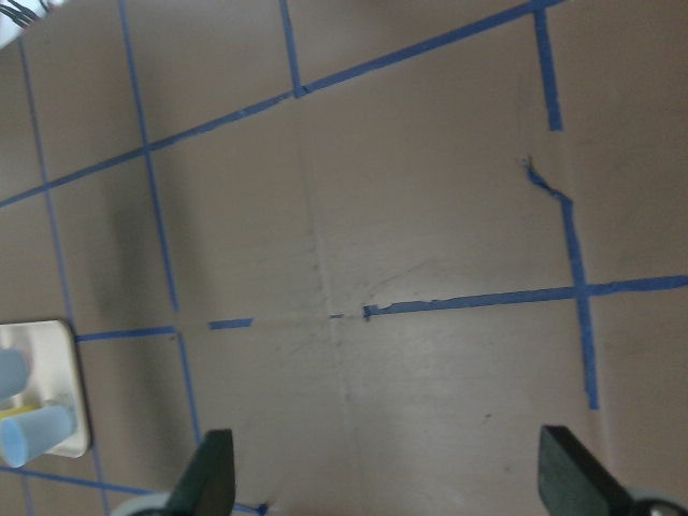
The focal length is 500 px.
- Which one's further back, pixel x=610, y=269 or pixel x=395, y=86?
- pixel x=395, y=86
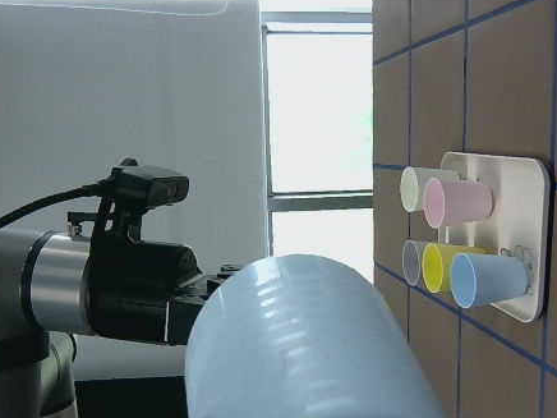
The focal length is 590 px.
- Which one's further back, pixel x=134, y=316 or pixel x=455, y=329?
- pixel x=455, y=329
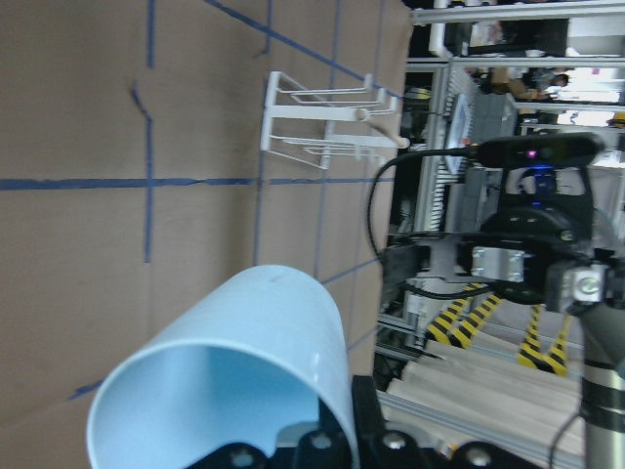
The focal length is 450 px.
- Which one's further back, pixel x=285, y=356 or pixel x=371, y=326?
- pixel x=371, y=326
